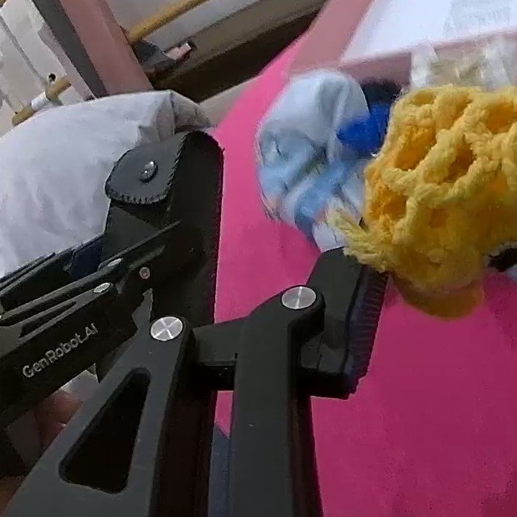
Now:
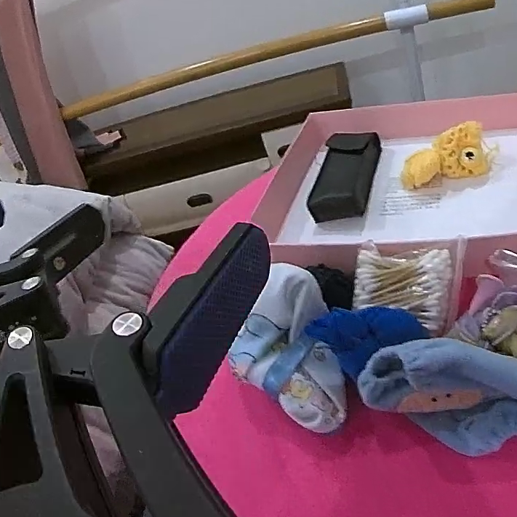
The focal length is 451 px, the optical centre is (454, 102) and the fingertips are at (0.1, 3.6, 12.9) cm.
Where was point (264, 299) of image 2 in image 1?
[298, 109]
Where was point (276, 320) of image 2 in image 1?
[313, 135]
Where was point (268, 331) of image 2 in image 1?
[301, 149]
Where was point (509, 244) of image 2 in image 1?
out of view
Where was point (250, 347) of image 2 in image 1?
[279, 172]
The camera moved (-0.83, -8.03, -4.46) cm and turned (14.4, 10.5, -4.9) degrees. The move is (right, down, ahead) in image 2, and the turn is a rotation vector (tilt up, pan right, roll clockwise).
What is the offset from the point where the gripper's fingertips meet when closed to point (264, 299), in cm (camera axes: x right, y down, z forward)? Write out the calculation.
In image 1: (298, 109)
Lens distortion: too large to triangulate
Depth ≈ 27.0 cm
Right of the camera ≈ -13.1 cm
Down from the camera ≈ 13.6 cm
From the fingertips = (right, down, depth) - fingertips = (-13.1, 13.6, 27.0) - (0.1, 3.6, 12.9) = (-13.2, 10.0, 14.1) cm
Between the fingers? no
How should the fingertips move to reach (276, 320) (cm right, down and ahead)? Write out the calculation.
In image 1: (313, 135)
Lens distortion: too large to triangulate
Depth ≈ 26.6 cm
Right of the camera ≈ -12.2 cm
Down from the camera ≈ 15.0 cm
From the fingertips = (right, down, depth) - fingertips = (-12.2, 15.0, 26.6) - (0.1, 3.6, 12.9) = (-12.3, 11.4, 13.7) cm
Between the fingers? no
